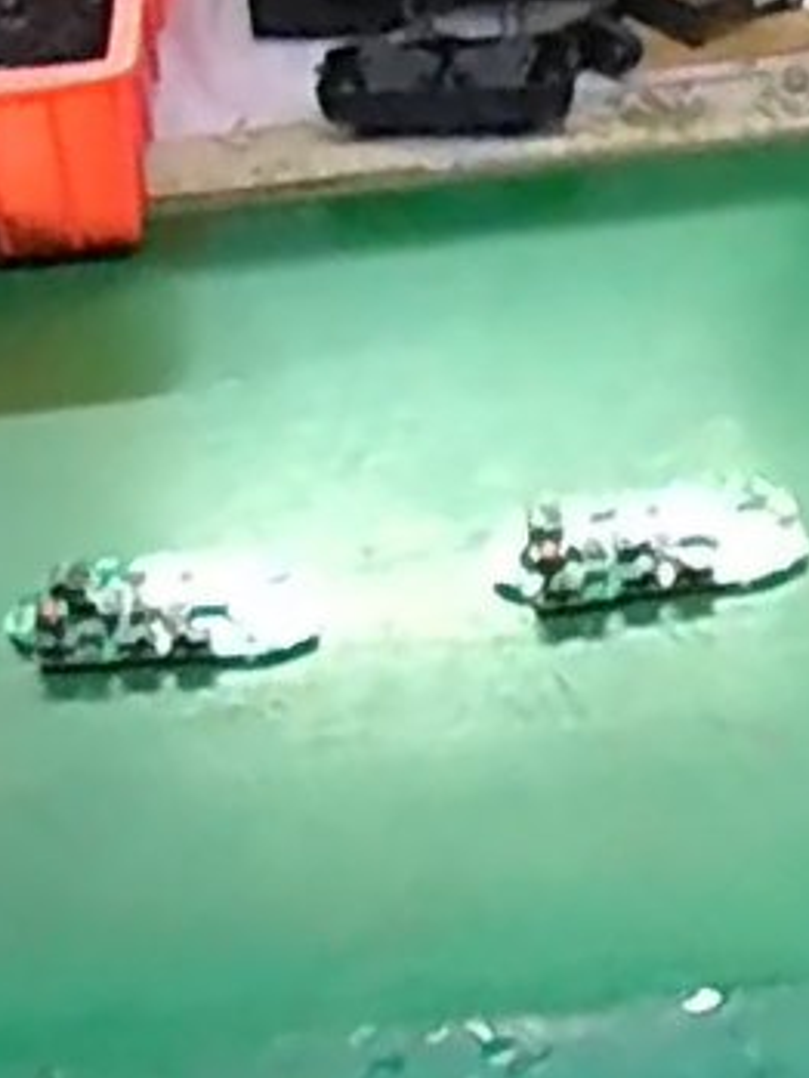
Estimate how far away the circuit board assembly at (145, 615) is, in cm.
59.6
